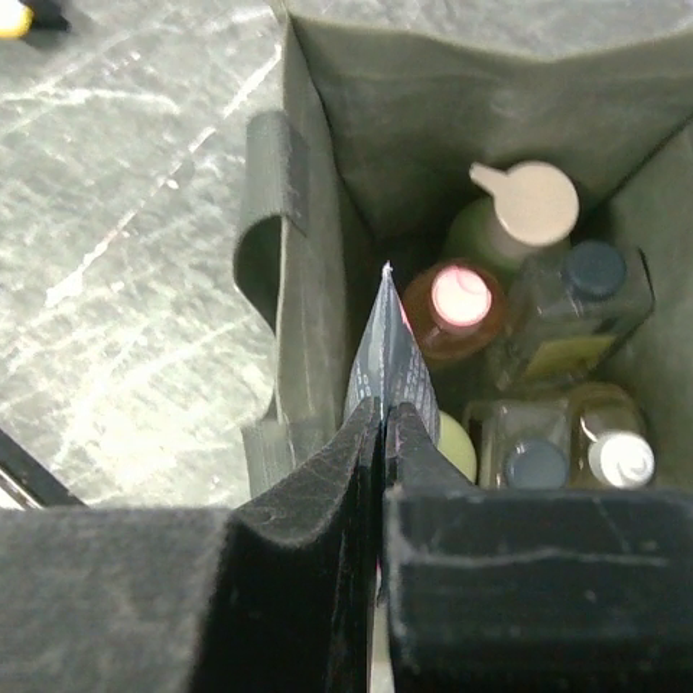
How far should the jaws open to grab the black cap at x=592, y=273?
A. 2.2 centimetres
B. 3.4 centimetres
B
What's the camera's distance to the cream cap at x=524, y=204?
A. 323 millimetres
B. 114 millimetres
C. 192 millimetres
A
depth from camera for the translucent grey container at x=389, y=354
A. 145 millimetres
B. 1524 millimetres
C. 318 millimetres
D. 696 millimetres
A
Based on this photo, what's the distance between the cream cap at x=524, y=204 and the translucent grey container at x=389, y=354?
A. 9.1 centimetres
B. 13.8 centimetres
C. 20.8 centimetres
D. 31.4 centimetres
C
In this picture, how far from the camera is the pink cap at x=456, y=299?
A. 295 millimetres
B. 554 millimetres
A
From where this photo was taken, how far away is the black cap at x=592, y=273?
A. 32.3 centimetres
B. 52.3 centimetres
A
